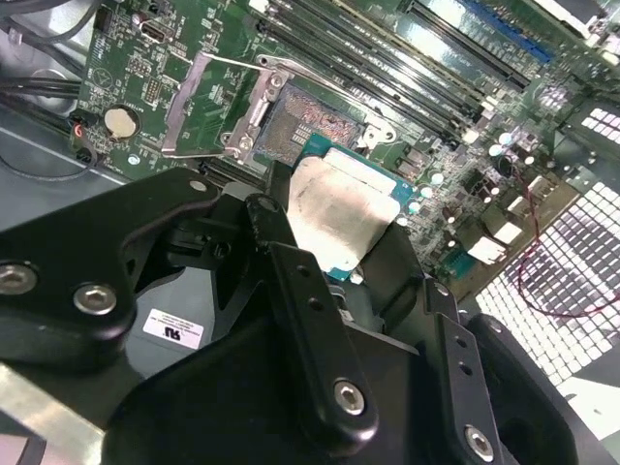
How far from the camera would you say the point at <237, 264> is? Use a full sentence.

Seen from the camera, the point at <237, 264> lies at a depth of 10.7 centimeters.

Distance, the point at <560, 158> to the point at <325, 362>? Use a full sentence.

In the real scene, the point at <560, 158> and the point at <325, 362> are separated by 26.8 centimeters, point to point.

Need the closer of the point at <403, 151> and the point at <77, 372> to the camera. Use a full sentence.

The nearer to the camera, of the point at <403, 151> and the point at <77, 372>, is the point at <77, 372>.

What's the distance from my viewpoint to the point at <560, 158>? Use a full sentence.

Seen from the camera, the point at <560, 158> lies at a depth of 26.1 centimeters.

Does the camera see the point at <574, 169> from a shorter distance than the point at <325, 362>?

no

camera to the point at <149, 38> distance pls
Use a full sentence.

Along the camera's viewing axis, the point at <149, 38> is 22.8 centimeters out.

